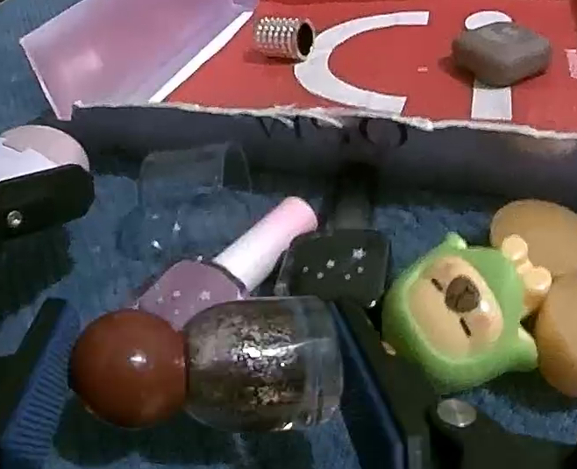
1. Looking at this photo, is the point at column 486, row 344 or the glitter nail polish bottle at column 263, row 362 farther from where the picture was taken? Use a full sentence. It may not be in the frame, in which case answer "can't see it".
Of the point at column 486, row 344 and the glitter nail polish bottle at column 263, row 362, the camera is farther from the point at column 486, row 344.
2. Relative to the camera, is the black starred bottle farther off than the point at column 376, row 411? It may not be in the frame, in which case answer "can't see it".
yes
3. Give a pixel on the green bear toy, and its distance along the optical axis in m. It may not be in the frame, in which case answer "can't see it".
column 460, row 326, 0.13 m
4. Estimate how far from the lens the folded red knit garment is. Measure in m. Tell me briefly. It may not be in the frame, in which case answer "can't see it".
can't see it
